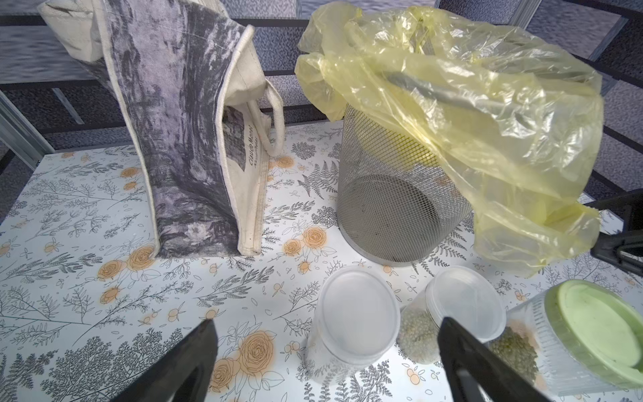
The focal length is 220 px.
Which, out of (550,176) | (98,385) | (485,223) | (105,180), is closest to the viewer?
(550,176)

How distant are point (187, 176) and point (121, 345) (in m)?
0.204

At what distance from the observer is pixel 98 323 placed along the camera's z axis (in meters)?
0.282

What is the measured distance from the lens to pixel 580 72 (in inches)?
8.39

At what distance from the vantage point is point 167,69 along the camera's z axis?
9.67 inches

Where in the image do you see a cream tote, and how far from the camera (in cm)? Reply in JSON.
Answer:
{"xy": [181, 121], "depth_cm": 26.6}

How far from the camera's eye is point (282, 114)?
312 mm

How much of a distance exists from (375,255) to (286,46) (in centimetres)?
46.6

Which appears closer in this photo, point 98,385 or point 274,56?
point 98,385

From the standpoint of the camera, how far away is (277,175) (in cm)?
47.5

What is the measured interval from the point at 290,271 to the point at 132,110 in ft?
0.899

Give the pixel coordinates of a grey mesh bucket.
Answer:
(393, 202)

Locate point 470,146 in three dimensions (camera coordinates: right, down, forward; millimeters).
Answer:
(97, -33, 151)

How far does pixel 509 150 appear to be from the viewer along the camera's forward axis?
14.5cm

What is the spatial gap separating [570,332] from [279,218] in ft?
1.218

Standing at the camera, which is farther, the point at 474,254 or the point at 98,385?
the point at 474,254

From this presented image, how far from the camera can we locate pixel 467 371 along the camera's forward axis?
0.077 metres

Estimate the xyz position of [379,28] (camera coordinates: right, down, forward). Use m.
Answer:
(0.063, -0.183, 0.258)

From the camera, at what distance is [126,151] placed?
47.7cm
